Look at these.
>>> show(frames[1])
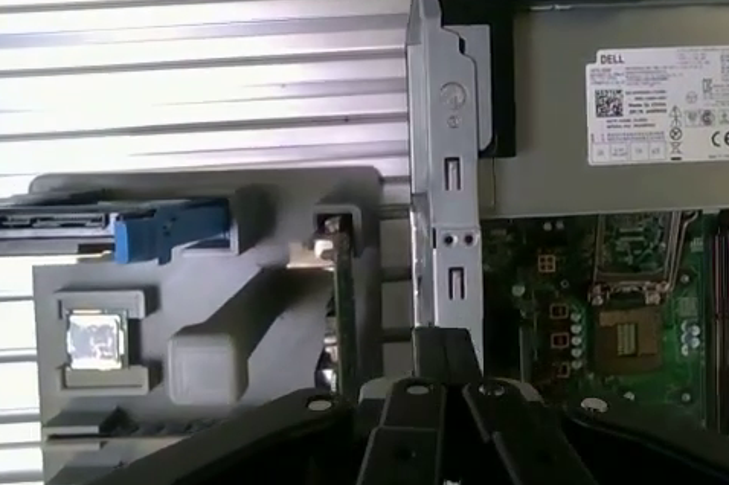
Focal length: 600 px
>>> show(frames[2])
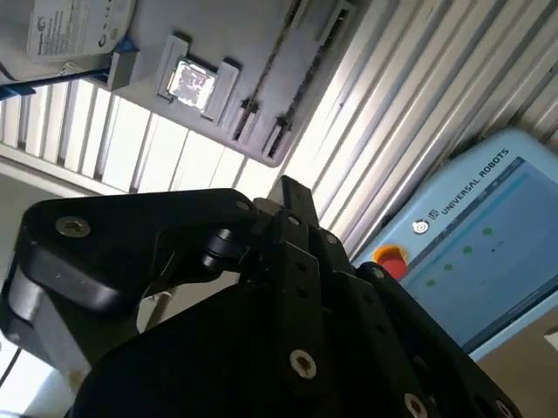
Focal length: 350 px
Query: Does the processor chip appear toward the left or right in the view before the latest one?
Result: left
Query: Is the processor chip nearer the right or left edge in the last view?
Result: left
